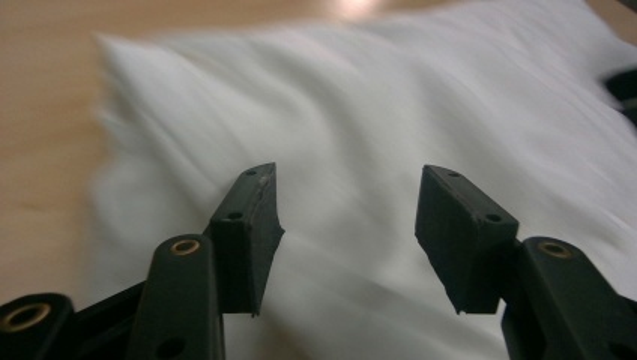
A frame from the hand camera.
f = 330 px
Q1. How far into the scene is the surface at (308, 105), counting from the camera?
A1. 191 mm

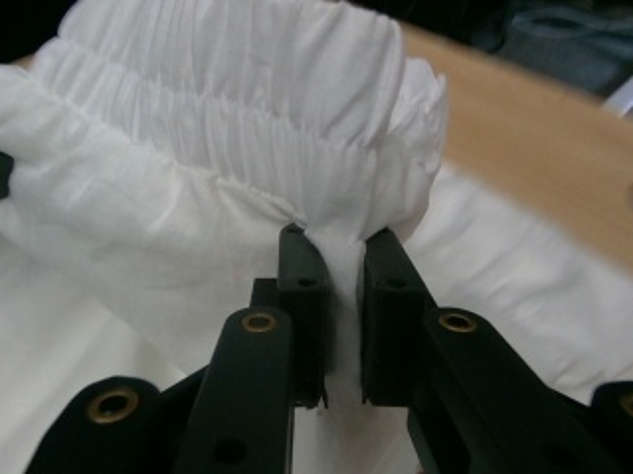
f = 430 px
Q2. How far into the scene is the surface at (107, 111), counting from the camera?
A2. 159 mm

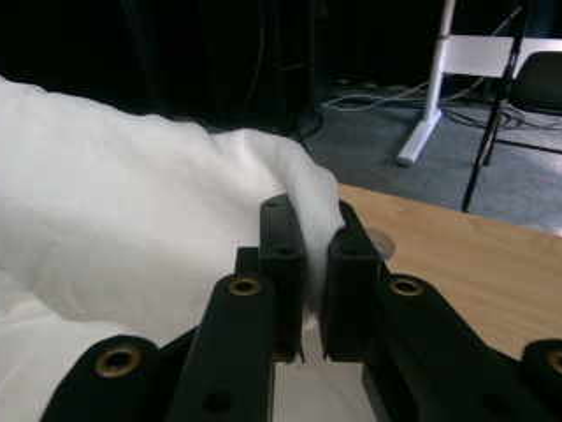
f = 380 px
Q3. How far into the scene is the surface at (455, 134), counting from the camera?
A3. 1736 mm

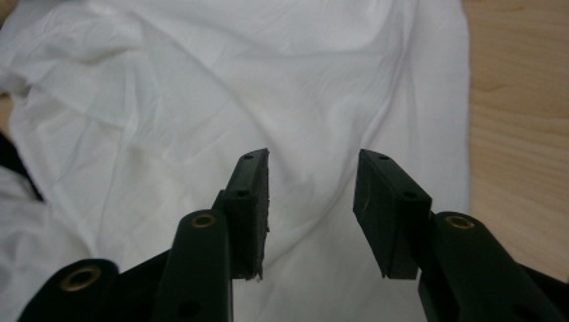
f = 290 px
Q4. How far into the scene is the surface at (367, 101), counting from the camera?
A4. 223 mm

